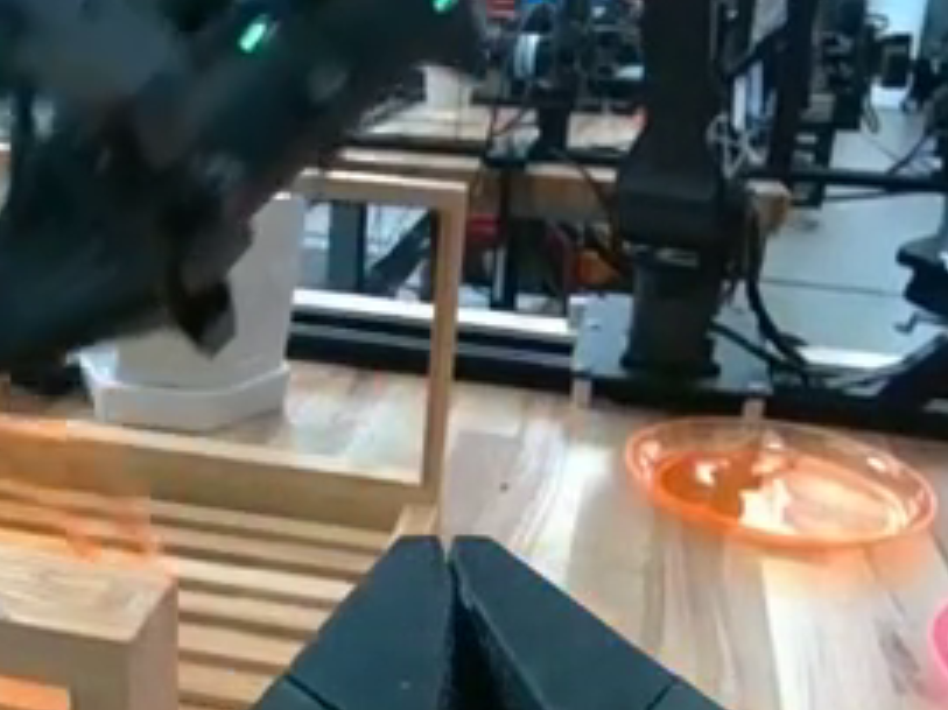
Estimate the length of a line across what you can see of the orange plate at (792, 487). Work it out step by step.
Physical size ≈ 15.8 cm
Opposite edges: (636, 474), (932, 497)
Size in pixels = √((932 - 636)² + (497 - 474)²) = 297 px
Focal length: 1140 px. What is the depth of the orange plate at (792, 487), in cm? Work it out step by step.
Distance from the camera = focal length × physical size / size in pixels = 1140 × 15.8 / 297 = 60.6 cm
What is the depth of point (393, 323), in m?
0.852
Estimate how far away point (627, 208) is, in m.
0.712
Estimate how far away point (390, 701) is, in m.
0.070
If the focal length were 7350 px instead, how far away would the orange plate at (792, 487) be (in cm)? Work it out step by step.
Distance from the camera = focal length × physical size / size in pixels = 7350 × 15.8 / 297 = 391.0 cm
